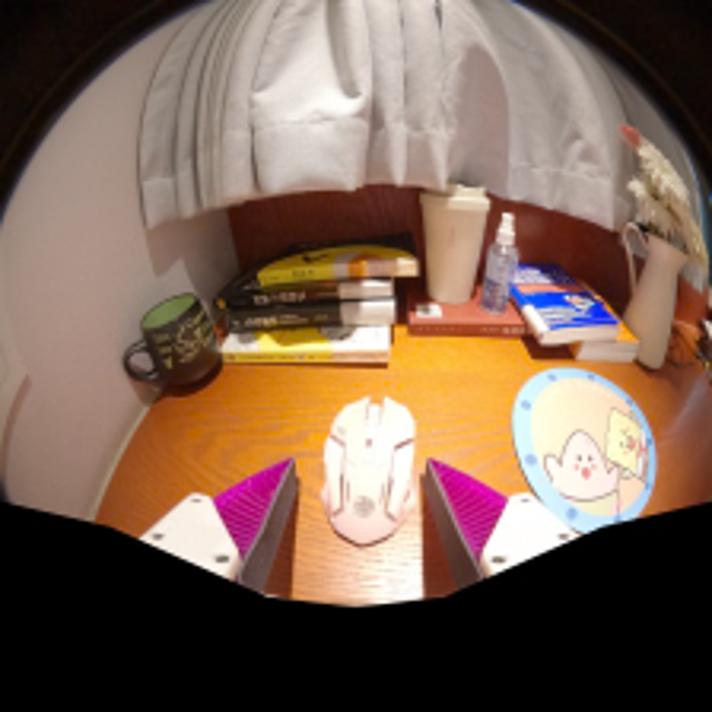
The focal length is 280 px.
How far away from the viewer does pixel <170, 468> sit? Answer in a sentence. Pixel <170, 468> is at a depth of 21.1 cm.
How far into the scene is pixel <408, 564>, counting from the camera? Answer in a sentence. Measured from the camera, pixel <408, 564> is 14.6 cm away.
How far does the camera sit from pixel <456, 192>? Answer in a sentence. The distance from the camera to pixel <456, 192> is 26.7 cm.
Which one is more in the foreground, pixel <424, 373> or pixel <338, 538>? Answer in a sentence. In this photo, of pixel <424, 373> and pixel <338, 538>, the one closer to the camera is pixel <338, 538>.
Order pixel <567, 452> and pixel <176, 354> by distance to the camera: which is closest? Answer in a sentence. Of pixel <567, 452> and pixel <176, 354>, the shallower in depth is pixel <567, 452>.
